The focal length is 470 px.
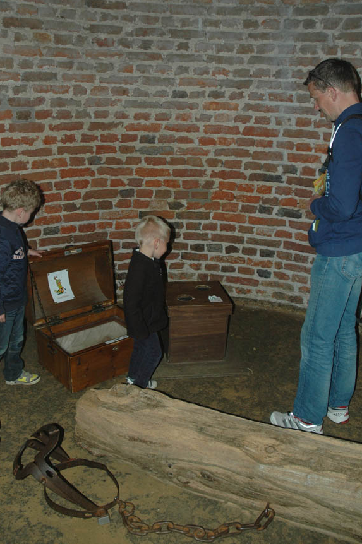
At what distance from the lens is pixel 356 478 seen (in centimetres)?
239

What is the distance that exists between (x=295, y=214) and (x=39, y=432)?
3.17m

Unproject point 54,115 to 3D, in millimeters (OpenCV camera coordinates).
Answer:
(-1170, -1447, 4226)

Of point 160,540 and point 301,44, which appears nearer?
point 160,540

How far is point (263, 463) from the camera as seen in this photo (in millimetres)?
2511

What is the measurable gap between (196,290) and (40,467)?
1997mm

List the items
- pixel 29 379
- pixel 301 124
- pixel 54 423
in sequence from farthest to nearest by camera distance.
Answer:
1. pixel 301 124
2. pixel 29 379
3. pixel 54 423

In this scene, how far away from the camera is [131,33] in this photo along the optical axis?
14.0ft

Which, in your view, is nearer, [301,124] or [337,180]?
[337,180]

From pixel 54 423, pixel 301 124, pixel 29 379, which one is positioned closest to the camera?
pixel 54 423

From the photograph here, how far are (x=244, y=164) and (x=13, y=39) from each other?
7.88ft

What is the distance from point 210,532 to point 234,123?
3556 mm

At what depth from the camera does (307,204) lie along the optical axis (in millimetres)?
4678

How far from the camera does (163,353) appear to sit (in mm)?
4259

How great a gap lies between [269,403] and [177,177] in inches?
94.5

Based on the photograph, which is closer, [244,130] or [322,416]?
[322,416]

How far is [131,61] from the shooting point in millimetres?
4326

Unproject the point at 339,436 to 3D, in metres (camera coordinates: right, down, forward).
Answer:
(1.12, 1.16, 3.35)

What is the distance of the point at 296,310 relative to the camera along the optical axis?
508cm

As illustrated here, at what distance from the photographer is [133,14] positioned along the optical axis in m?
4.21

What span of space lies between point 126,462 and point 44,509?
53 cm

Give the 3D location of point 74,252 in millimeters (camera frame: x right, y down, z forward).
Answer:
(-935, -177, 4075)

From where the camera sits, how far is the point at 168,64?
440 centimetres
